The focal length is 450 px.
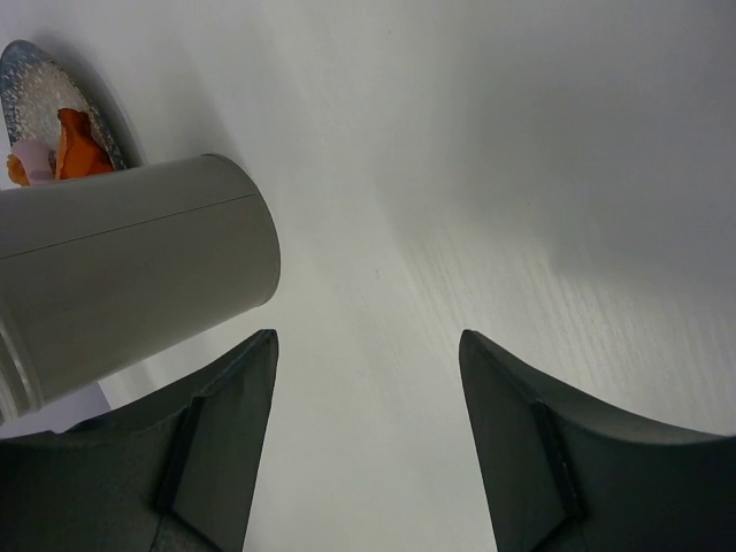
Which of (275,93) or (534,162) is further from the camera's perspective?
(275,93)

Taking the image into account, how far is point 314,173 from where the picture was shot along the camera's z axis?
9.06 inches

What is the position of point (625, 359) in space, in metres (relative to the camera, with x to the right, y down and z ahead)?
(0.091, 0.028, 0.161)

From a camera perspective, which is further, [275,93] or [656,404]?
[275,93]

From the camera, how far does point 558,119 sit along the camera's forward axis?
0.15 metres

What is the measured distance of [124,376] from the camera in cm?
59.1

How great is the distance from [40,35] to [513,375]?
48.9 cm

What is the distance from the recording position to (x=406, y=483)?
10.71 inches

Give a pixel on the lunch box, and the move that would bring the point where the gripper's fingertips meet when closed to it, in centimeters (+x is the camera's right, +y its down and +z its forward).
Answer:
(127,265), offset (-11.4, -2.7, 6.2)

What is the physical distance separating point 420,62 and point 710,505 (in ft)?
0.55

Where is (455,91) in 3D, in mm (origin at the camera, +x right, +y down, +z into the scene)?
(31, -71, 167)

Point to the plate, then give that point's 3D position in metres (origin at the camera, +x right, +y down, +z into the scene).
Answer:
(35, 81), at (-0.304, -0.180, 0.401)

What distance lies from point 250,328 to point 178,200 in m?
0.12

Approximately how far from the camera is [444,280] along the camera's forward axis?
20.1 cm

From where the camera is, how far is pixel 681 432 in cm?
6.6

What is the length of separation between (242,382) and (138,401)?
0.081 ft

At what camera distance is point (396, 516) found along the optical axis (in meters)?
0.29

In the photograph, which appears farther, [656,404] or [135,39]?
[135,39]

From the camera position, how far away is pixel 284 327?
0.980 feet
